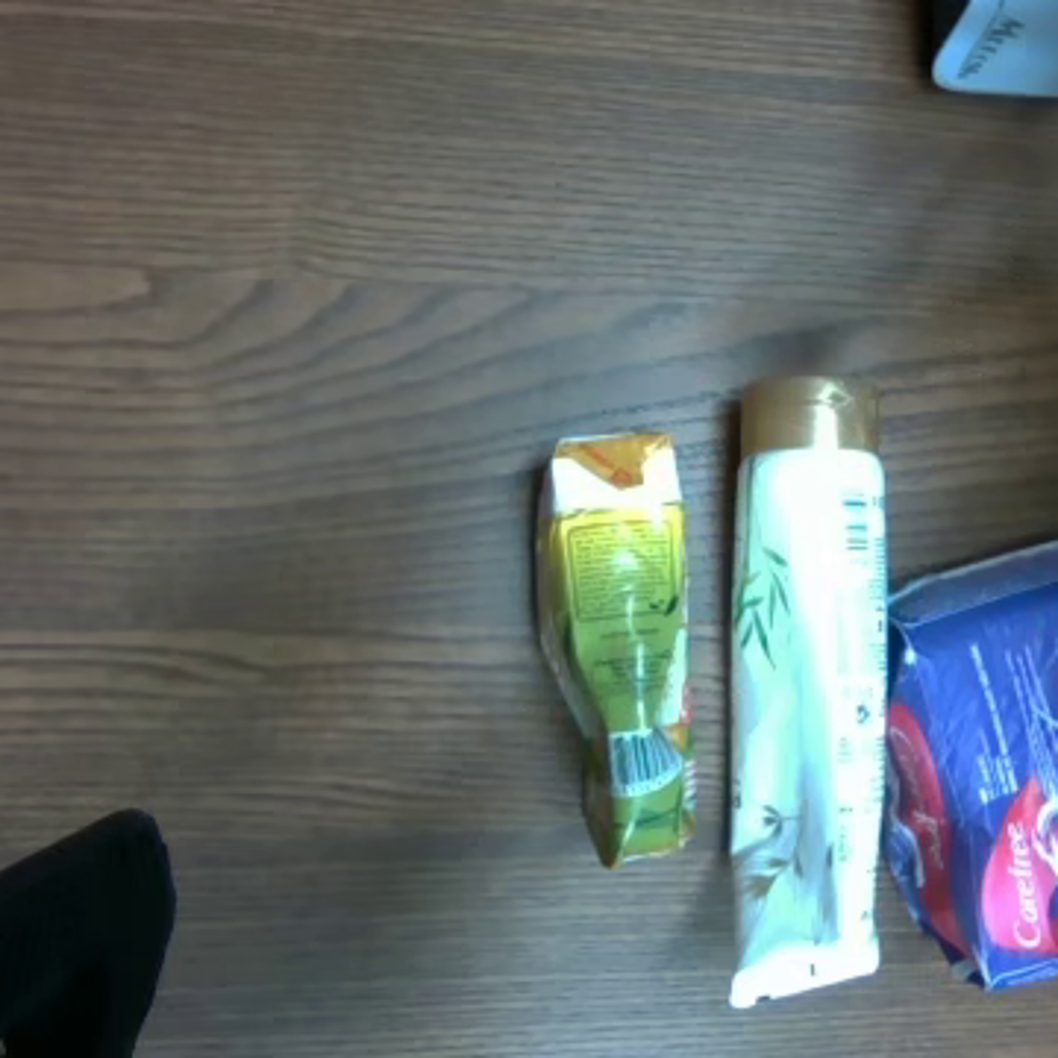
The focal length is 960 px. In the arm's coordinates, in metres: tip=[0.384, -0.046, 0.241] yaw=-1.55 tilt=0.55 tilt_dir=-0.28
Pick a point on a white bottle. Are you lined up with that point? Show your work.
White bottle: pixel (809, 524)
Spot straight below the gripper: (524, 674)
Error right in the picture ≈ 0.087 m
Error up in the picture ≈ 0.052 m
Picture right, in the arm's axes = (cos(yaw), sin(yaw)) = (cos(-1.55), sin(-1.55)) = (0.021, -1.000)
Picture up, in the arm's axes = (-sin(yaw), cos(yaw)) = (1.000, 0.021)
Move = error right × picture right + error up × picture up = 0.087 × (0.021, -1.000) + 0.052 × (1.000, 0.021) = (0.054, -0.086) m
Goal = tip + move = (0.384, -0.046) + (0.054, -0.086) = (0.438, -0.132) m
Length of the move = √(0.054² + (-0.086)²) = 0.102 m
Lined up (within 0.02 m)? 0.102 ≥ 0.02, so no
